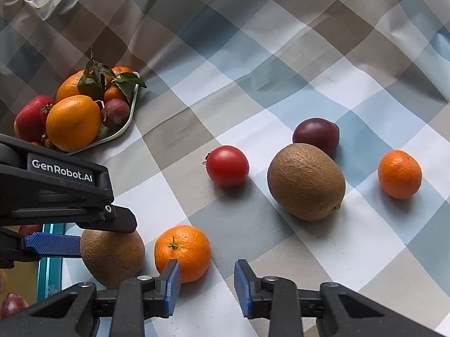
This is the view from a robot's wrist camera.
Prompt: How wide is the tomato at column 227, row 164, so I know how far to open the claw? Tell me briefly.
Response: Around 32 mm across.

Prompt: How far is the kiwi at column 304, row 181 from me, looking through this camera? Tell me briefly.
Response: Approximately 158 mm.

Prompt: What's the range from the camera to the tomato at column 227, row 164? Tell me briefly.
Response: Around 202 mm.

